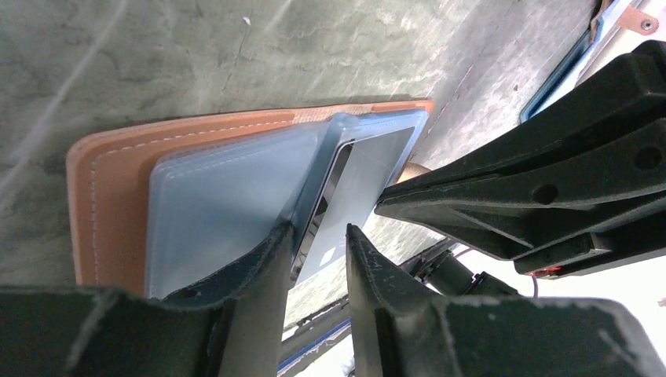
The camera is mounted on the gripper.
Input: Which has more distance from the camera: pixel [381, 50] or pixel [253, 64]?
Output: Pixel [381, 50].
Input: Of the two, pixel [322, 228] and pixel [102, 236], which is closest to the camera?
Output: Pixel [102, 236].
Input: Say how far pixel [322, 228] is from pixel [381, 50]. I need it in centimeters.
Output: Approximately 7.8 cm.
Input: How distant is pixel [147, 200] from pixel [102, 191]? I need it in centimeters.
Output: Approximately 1.1 cm.
